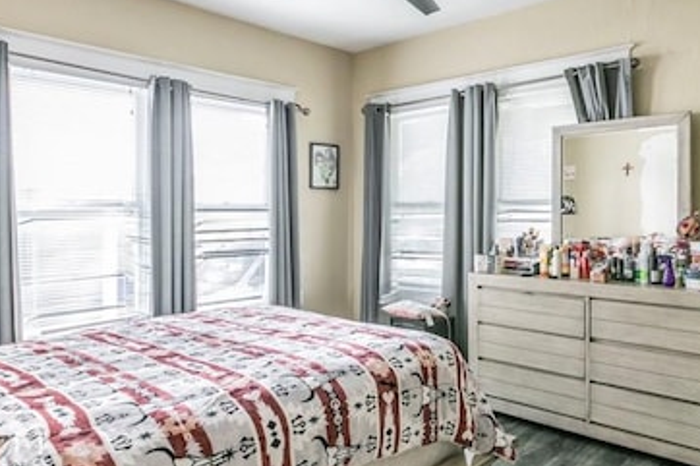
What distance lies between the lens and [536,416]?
310cm

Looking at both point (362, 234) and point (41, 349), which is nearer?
point (41, 349)

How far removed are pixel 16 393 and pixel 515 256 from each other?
2670 millimetres

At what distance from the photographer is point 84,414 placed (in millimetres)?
1524

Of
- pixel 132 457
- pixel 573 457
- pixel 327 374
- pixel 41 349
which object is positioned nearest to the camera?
pixel 132 457

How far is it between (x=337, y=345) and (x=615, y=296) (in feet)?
5.08

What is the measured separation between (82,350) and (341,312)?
273 cm

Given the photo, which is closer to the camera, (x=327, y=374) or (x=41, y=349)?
(x=327, y=374)

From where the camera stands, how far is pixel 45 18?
123 inches

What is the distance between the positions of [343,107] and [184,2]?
153cm

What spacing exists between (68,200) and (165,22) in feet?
4.32

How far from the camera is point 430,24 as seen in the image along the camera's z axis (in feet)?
13.1

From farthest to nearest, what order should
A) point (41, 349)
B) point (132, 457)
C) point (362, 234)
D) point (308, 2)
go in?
point (362, 234) → point (308, 2) → point (41, 349) → point (132, 457)

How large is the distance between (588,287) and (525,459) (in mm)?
955

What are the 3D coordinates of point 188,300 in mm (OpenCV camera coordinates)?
(-1027, 430, 3600)

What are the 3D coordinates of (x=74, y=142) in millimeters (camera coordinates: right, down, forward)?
(-1605, -543, 3286)

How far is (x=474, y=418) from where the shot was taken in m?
2.24

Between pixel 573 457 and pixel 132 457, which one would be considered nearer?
pixel 132 457

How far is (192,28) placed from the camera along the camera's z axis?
12.3 ft

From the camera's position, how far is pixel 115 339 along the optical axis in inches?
94.9

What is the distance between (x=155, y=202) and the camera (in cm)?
351

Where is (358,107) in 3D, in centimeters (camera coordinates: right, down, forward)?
(9, -111, 471)

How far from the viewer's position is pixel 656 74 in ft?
9.88
